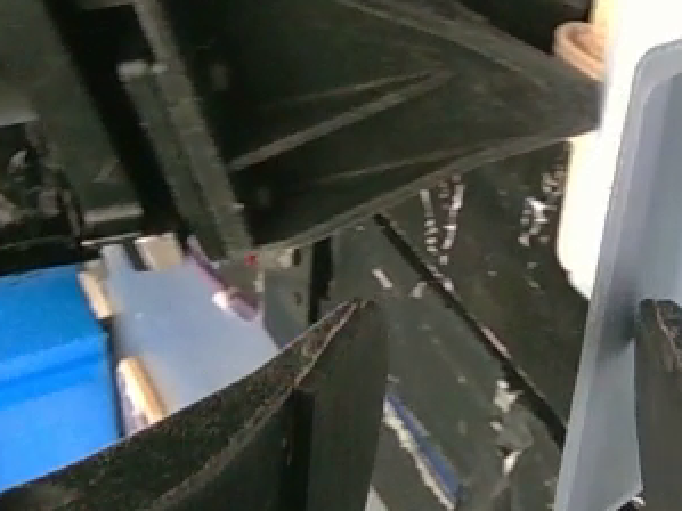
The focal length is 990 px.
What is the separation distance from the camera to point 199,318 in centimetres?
60.7

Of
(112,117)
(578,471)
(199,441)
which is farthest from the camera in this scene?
(112,117)

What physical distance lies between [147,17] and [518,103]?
0.075 metres

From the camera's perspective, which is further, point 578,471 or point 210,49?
point 210,49

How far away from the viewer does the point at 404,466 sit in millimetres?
385

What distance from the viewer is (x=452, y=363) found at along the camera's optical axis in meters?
0.338

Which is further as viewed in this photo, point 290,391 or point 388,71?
point 388,71

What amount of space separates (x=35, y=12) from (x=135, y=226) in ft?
0.145

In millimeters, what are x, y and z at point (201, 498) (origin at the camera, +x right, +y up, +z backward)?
(-10, -18, -78)

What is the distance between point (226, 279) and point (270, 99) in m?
0.347

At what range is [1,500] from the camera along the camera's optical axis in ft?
0.269

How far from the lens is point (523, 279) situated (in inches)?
10.91

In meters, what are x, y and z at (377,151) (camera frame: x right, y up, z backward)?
(0.008, 0.021, -0.205)

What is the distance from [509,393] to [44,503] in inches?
9.48

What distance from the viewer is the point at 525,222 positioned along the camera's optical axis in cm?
26.8

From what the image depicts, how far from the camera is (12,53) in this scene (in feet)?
0.565

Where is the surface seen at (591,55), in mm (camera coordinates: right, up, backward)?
(55, 44, -212)

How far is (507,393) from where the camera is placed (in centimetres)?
30.8

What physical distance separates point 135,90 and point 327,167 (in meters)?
0.045

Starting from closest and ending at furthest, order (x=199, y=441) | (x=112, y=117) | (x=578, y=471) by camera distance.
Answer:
(x=199, y=441) → (x=578, y=471) → (x=112, y=117)

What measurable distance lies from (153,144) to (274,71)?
2.6 cm

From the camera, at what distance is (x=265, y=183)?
0.203m

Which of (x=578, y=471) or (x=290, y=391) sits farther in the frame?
(x=578, y=471)
